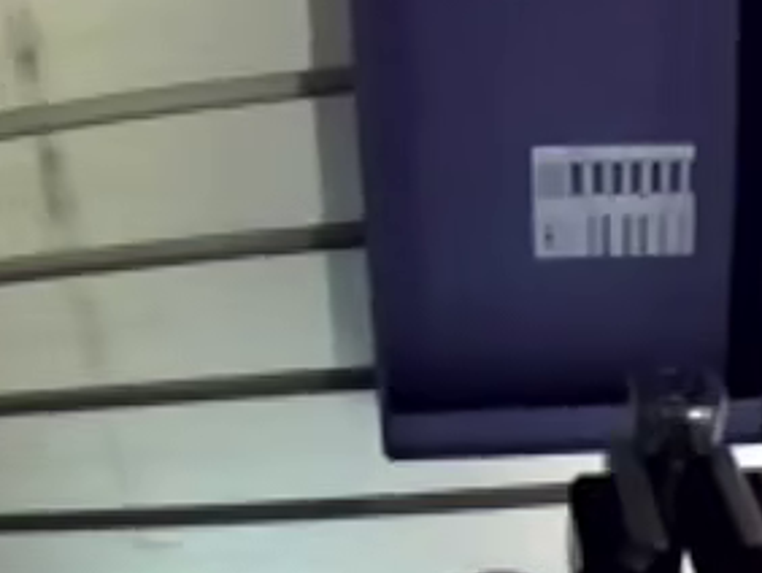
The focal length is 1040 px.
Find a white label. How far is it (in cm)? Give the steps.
Position in the image: (609, 190)
Edge pixels: (532, 203), (692, 200)
Apparent size = sqrt((692 - 532)^2 + (203 - 200)^2) = 160 px
True size: about 5.0 cm
Distance = focal length * true size / apparent size = 1040 * 5.0 / 160 = 32.5 cm
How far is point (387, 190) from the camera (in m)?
0.313
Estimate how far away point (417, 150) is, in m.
0.309
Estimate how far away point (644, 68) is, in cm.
30.0
